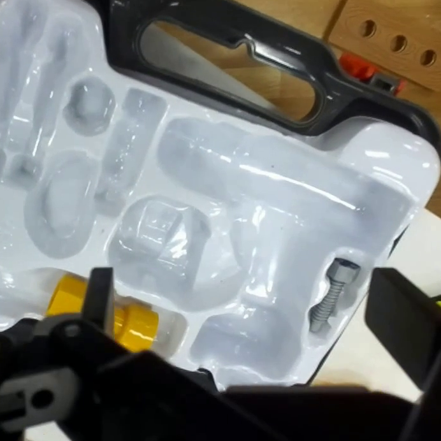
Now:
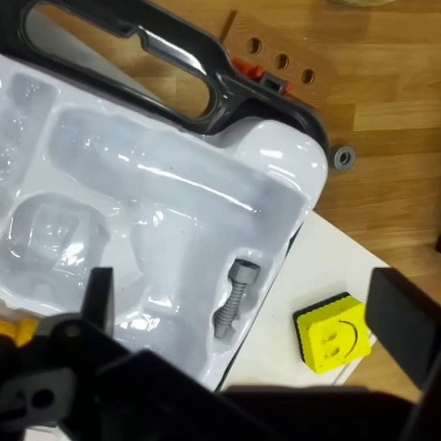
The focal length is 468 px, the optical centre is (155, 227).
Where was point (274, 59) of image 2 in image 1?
[389, 41]
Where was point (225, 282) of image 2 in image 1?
[323, 280]
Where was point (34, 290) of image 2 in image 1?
[142, 279]
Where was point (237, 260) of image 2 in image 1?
[337, 259]
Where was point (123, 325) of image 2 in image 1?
[221, 314]
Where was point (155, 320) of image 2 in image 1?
[251, 309]
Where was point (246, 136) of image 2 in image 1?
[352, 139]
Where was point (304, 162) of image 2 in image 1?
[414, 163]
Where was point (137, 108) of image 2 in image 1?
[242, 114]
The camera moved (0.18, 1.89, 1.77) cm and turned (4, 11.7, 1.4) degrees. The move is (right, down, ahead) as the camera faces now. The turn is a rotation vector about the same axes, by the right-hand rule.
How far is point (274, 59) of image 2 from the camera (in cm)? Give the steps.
Same point in image 1: (389, 41)
Lens distortion: small
Without the rotation = (389, 41) rotated by (-4, -11.7, -1.4) degrees = (272, 86)
Parallax in y = 86 - 59 = 27 px
Pixels from centre = 86 - 227 = -141 px
Depth = (focal length · move down - pixels from centre · move ahead) / parallax = (468 · 1.89 - (-141) · 1.77) / 27 = (884.52 - (-249.57)) / 27 = 1134.09 / 27 = 42.0 cm
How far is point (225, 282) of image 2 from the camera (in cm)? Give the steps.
Same point in image 1: (323, 280)
Lens distortion: small
Without the rotation = (323, 280) rotated by (-4, -11.7, -1.4) degrees = (224, 307)
Parallax in y = 307 - 282 = 25 px
Pixels from centre = 307 - 227 = 80 px
Depth = (focal length · move down - pixels from centre · move ahead) / parallax = (468 · 1.89 - 80 · 1.77) / 25 = (884.52 - 141.6) / 25 = 742.92 / 25 = 29.7 cm
